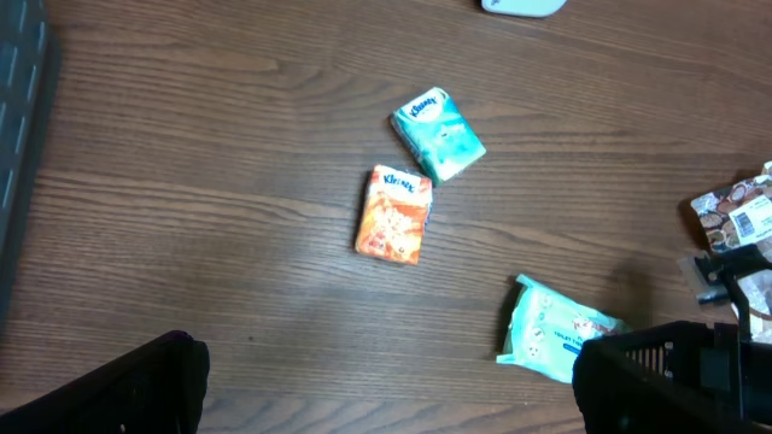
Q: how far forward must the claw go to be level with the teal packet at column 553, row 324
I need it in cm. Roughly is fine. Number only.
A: 20
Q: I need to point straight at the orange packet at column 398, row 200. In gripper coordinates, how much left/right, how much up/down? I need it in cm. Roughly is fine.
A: right by 1, down by 6
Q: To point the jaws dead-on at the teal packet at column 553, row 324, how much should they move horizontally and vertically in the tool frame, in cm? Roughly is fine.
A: right by 15, down by 16
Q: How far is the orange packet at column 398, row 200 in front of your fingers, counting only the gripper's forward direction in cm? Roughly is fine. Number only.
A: 22
